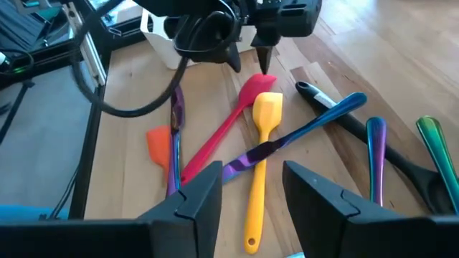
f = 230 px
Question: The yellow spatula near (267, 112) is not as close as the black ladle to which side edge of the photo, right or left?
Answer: right

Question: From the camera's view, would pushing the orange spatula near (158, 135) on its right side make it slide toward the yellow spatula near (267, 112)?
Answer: no

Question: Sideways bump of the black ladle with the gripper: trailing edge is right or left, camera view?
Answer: left

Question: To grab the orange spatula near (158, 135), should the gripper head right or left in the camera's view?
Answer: left

